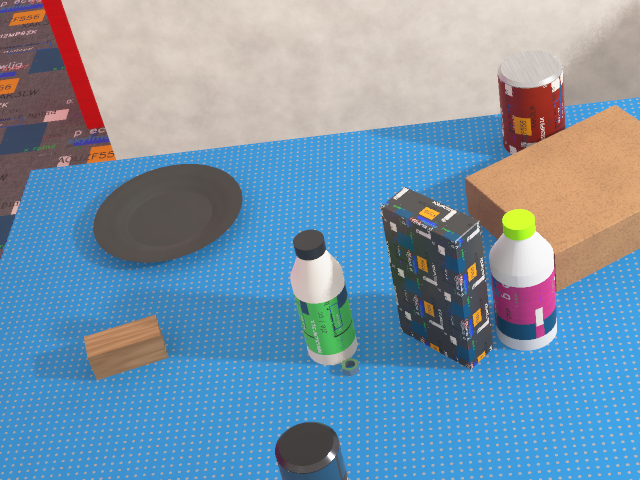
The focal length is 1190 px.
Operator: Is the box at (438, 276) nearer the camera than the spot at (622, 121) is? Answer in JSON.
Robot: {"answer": true}
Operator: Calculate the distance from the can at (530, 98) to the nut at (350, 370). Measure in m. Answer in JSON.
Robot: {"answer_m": 0.39}
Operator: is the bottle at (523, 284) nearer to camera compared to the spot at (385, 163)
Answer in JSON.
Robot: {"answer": true}
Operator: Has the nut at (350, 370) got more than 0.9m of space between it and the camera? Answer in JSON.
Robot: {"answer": true}
